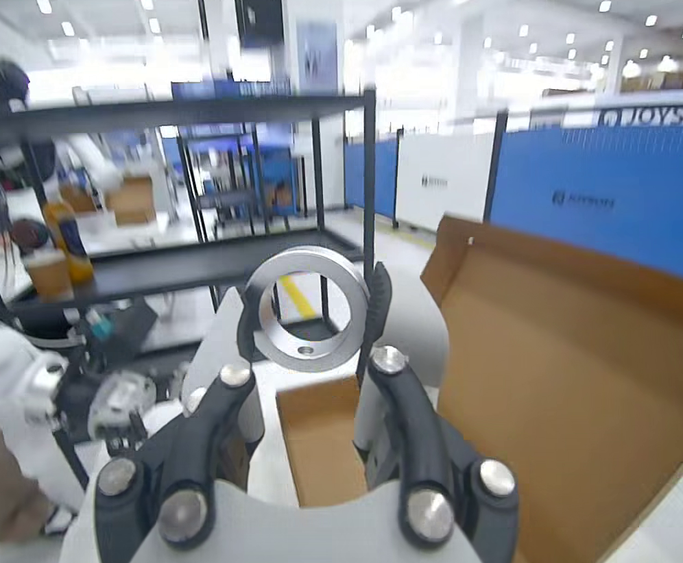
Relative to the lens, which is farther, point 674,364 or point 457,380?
point 457,380

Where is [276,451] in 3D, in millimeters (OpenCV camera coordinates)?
(-86, 222, 429)

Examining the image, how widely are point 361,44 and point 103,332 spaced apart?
551.4 centimetres

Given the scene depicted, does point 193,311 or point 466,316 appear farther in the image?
point 193,311

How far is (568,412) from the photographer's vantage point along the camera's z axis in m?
0.298

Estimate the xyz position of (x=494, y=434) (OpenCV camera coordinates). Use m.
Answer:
(0.163, 0.166, 0.362)

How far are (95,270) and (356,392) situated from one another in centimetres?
63.9

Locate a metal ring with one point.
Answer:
(304, 353)

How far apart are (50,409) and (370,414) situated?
37.0 centimetres

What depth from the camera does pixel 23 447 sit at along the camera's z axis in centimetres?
106.3

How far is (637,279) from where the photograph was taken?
25.5cm

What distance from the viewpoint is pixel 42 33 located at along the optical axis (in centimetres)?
385.3

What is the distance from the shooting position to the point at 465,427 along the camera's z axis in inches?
15.77

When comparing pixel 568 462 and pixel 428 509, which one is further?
pixel 568 462

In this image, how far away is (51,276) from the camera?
1.948ft

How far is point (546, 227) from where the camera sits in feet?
7.893

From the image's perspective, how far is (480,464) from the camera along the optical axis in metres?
0.072

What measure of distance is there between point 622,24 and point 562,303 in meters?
7.141
